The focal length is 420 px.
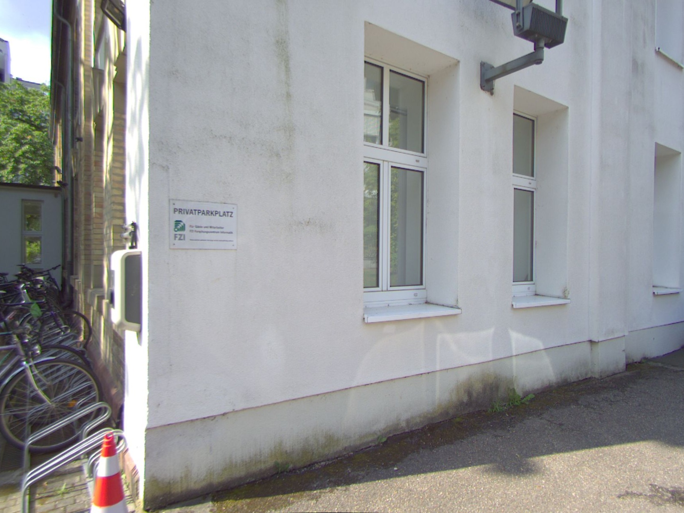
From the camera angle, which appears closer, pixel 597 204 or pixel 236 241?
pixel 236 241

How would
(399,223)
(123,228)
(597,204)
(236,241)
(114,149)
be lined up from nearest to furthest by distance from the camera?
(236,241)
(399,223)
(597,204)
(123,228)
(114,149)

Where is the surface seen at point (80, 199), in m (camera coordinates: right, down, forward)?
(-9.41, -1.98, 15.00)

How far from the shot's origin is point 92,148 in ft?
48.7

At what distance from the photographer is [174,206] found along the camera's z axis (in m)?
5.46

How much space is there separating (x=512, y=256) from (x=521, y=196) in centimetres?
63

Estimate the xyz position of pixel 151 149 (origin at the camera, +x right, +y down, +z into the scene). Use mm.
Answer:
(-3036, -1635, 6661)

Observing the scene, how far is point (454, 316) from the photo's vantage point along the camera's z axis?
153 inches

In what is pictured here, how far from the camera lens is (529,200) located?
4.62 meters

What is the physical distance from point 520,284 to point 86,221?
15.4m

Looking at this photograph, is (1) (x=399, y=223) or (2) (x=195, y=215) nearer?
(1) (x=399, y=223)

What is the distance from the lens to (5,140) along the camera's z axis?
2858cm

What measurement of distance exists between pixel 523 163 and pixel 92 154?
15.1m

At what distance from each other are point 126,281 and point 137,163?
235 cm

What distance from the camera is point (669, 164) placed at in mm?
7968

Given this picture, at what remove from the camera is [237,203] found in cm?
333

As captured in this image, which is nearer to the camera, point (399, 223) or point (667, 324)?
point (399, 223)

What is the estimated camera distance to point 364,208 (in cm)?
329

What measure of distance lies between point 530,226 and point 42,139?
3406 centimetres

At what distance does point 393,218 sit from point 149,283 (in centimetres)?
490

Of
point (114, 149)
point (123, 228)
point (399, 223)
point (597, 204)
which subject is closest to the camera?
point (399, 223)

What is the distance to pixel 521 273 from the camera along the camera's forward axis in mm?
4553

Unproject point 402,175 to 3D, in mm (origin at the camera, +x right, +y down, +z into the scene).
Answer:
(505, -647, 3517)
